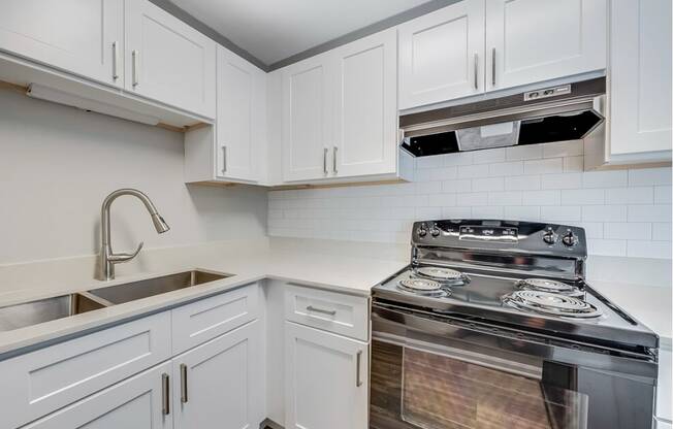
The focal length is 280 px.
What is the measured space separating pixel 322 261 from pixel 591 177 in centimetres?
148

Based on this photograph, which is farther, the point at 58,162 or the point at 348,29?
the point at 348,29

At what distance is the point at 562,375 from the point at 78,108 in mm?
2226

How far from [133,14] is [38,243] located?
43.3 inches

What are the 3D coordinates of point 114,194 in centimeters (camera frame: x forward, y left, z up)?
(132, 106, 10)

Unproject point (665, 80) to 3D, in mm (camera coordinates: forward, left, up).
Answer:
(984, -1171, 476)

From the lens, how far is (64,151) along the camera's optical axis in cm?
129

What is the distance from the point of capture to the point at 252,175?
6.03 ft

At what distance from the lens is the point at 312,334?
133 cm

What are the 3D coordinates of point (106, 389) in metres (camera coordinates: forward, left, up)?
(0.90, 0.75, -0.57)

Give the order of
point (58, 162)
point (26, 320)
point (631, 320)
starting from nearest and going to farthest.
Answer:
1. point (631, 320)
2. point (26, 320)
3. point (58, 162)

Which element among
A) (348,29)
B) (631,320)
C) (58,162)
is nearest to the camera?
(631,320)

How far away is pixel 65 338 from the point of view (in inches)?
32.2

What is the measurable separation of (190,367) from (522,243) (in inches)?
63.9

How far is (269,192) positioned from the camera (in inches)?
94.7

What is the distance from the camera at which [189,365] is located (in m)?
1.14

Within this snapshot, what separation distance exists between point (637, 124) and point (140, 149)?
7.52 feet

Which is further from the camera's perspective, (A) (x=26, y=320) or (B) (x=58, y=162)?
(B) (x=58, y=162)

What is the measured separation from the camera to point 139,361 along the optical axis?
3.24ft

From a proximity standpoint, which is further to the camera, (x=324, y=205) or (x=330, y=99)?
(x=324, y=205)

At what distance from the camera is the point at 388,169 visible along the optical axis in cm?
149

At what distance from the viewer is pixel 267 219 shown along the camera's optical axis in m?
2.41

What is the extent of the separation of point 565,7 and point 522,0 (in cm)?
16
